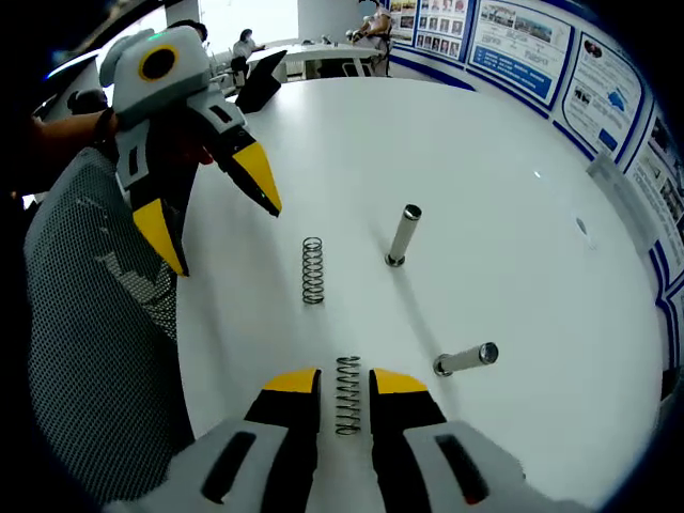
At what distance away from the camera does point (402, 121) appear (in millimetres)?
333

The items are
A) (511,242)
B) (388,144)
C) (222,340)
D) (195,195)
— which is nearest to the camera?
(222,340)

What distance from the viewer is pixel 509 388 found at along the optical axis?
12.6 cm

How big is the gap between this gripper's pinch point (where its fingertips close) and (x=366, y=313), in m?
0.04

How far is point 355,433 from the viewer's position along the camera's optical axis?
0.12 metres

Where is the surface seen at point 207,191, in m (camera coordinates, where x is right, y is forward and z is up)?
(-0.168, 0.227, 0.087)

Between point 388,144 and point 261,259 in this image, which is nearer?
point 261,259

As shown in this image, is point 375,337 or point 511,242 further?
point 511,242

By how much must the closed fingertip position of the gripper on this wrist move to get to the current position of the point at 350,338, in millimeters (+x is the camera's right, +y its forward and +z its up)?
(-1, 24, 10)

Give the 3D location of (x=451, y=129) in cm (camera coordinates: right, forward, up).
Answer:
(19.8, 33.6, 25.1)

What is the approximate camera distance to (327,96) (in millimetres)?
399

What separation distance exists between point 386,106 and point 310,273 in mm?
399

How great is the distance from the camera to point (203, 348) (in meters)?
0.14

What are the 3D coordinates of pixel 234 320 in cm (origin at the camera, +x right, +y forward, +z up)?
(-8.4, 15.2, -4.3)

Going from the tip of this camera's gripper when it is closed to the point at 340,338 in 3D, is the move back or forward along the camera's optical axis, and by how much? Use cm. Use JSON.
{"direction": "forward", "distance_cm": 2.4}

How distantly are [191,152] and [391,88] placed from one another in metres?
0.57

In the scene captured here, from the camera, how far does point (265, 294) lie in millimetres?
164

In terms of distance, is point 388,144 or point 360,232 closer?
point 360,232

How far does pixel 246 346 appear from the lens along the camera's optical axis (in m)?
0.14

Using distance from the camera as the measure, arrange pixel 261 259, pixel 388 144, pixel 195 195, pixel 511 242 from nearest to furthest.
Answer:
1. pixel 261 259
2. pixel 511 242
3. pixel 195 195
4. pixel 388 144

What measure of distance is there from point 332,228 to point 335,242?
0.02m

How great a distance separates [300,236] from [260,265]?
0.04 meters

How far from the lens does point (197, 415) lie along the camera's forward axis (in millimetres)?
110

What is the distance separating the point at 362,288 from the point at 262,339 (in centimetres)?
8.4

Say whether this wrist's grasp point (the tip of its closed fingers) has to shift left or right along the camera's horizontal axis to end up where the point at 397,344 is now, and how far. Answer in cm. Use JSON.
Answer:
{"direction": "right", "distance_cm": 3.2}

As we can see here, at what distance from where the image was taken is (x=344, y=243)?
0.19 meters

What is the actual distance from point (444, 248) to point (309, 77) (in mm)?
3774
